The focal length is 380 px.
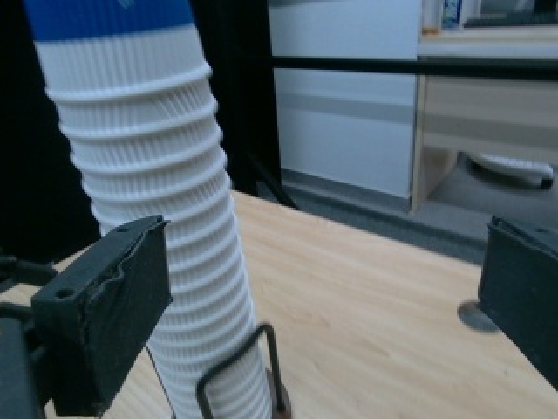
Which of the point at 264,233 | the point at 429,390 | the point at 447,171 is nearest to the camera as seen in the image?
the point at 429,390

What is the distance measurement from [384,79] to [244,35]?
0.56 meters

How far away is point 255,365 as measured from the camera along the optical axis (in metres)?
0.28

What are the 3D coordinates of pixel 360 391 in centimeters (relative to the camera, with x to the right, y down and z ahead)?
(7.6, 17.0, 34.8)

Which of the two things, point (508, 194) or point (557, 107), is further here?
point (508, 194)

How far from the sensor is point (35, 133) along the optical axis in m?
1.12

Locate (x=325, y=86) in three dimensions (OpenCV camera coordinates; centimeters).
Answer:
(20.3, -53.9, 165.3)

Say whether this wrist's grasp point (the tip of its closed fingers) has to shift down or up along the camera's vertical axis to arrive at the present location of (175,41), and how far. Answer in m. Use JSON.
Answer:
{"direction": "up", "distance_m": 0.084}

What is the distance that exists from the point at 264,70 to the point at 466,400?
139.8 centimetres

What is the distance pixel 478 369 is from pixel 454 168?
1.82 metres

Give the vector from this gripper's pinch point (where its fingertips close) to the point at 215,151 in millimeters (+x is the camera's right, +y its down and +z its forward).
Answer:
(-46, -39, 89)

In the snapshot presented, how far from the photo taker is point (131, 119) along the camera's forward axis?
169 millimetres

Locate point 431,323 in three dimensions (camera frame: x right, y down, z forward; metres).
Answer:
(0.166, 0.124, 0.405)

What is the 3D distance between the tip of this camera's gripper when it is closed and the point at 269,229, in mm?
494

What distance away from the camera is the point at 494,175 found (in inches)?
73.27

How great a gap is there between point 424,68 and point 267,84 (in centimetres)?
66.5

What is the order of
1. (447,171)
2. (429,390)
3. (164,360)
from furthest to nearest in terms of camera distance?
1. (447,171)
2. (429,390)
3. (164,360)

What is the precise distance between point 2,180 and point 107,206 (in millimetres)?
1141

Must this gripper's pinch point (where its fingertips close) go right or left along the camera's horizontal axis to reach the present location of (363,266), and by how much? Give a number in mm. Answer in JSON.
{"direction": "right", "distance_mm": 101}

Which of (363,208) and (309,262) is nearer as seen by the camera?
(309,262)

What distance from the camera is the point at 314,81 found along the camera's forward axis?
5.474 ft

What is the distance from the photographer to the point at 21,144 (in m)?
1.10

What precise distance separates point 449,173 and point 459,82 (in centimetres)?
66.6

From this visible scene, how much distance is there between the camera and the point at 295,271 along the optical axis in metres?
0.51

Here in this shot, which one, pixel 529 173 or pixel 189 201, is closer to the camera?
pixel 189 201

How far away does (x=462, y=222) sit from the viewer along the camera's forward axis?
60.75 inches

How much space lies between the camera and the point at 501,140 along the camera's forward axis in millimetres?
1359
